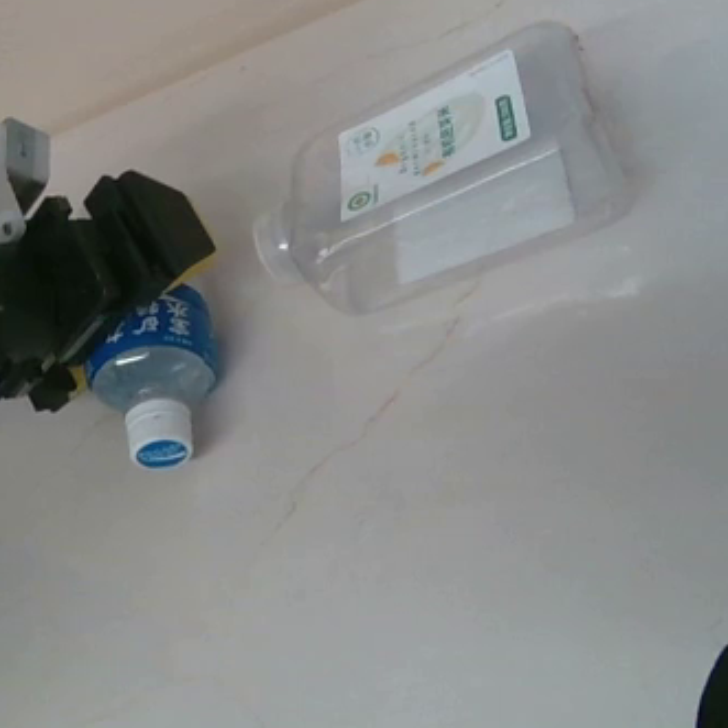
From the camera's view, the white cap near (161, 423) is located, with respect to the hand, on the left.
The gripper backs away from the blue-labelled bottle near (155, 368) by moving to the right.
